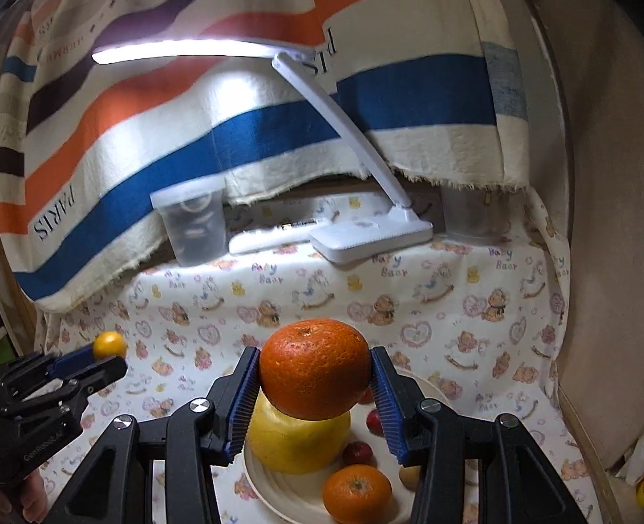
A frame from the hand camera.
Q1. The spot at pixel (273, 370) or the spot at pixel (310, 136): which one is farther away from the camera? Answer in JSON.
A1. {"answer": "spot at pixel (310, 136)"}

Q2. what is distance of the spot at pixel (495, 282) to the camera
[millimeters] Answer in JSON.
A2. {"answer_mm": 256}

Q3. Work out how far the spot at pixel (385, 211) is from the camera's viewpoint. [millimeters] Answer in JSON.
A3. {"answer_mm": 369}

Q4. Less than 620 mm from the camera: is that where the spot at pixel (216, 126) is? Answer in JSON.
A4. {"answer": true}

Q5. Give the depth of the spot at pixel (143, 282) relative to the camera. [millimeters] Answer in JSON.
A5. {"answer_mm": 330}

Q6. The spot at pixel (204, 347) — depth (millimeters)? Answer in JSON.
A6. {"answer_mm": 346}

